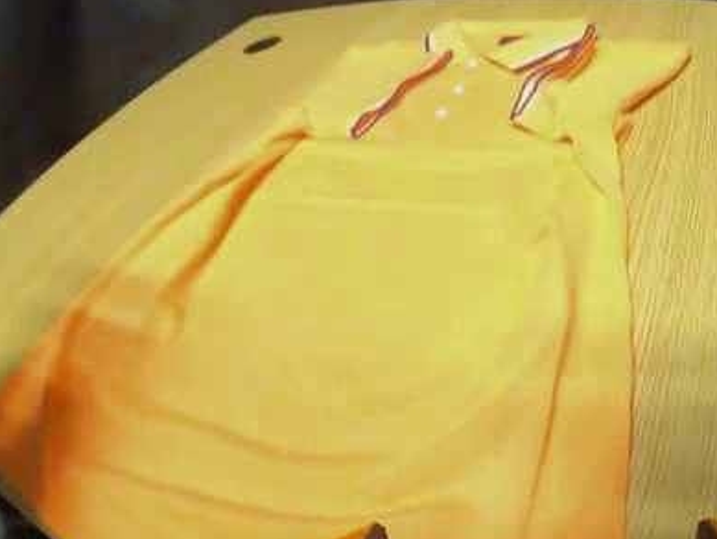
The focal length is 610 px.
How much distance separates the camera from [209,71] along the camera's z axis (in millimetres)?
727

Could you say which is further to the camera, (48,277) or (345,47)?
(345,47)

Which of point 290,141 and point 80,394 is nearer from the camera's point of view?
point 80,394

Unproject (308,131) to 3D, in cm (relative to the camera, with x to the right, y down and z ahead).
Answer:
(-4.3, -12.1, 45.5)

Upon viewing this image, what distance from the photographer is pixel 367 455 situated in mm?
230

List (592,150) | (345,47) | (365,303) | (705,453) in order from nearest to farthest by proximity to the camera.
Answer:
1. (705,453)
2. (365,303)
3. (592,150)
4. (345,47)

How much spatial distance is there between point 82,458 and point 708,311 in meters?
0.315

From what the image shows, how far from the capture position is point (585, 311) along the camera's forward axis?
24.9cm

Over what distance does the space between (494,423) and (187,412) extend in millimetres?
147

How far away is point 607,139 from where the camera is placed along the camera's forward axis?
346mm

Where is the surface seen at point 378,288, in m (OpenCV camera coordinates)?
(0.010, 0.011, 0.302)

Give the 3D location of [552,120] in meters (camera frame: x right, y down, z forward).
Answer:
(0.130, -0.119, 0.384)

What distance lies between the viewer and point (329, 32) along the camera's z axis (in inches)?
27.86

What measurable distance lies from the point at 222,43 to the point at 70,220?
46.4cm

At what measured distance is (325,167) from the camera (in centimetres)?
41.0

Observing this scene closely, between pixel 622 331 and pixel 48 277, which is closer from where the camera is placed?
pixel 622 331

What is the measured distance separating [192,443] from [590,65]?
1.442ft

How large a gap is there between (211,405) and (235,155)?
0.820ft

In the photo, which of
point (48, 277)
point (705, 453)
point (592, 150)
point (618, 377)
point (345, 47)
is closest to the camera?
point (705, 453)

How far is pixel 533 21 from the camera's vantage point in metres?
0.584

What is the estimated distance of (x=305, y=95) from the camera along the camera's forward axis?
0.547 meters

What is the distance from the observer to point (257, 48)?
0.738m

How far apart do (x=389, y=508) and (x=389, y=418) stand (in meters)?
0.046
